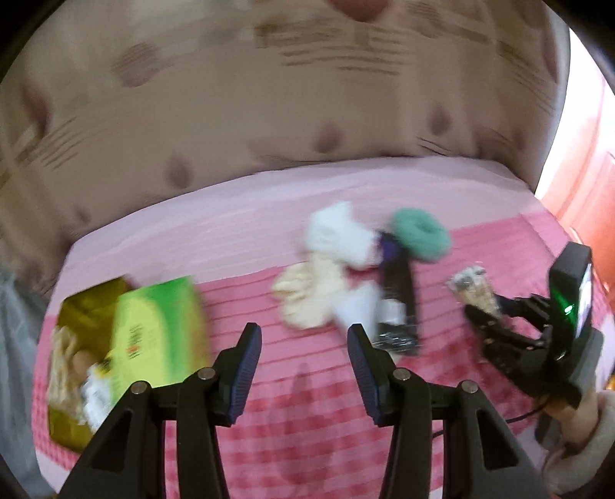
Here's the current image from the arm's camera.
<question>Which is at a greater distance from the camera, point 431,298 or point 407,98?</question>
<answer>point 407,98</answer>
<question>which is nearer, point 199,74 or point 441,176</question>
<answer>point 199,74</answer>
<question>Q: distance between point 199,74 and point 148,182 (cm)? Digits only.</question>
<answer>23.3</answer>
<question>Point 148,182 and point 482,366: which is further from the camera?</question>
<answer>point 148,182</answer>
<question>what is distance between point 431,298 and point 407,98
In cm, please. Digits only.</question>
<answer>30.1</answer>
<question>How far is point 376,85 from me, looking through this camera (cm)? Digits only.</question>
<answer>25.2</answer>
